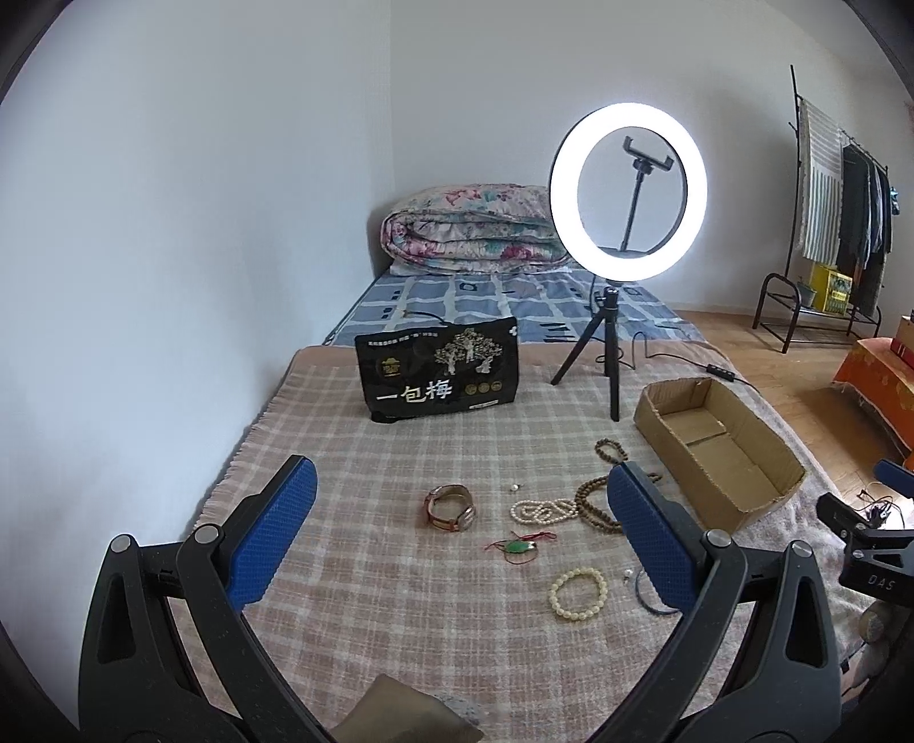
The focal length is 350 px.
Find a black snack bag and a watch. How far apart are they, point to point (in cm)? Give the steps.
Black snack bag: pixel (414, 372), depth ≈ 50.3 cm
Watch: pixel (449, 491), depth ≈ 39.7 cm
Gap in the image plane ≈ 14.6 cm
Depth gap = 50.3 - 39.7 = 10.6 cm
Distance = √(gap in the image plane² + depth gap²) = √(14.6² + 10.6²) = 18.0 cm
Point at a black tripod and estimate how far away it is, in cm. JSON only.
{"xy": [645, 163], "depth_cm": 35.3}
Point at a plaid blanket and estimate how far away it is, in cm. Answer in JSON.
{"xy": [372, 591], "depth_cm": 28.6}
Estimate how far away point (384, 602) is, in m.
0.276
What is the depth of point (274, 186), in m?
0.552
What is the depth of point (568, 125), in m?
1.373
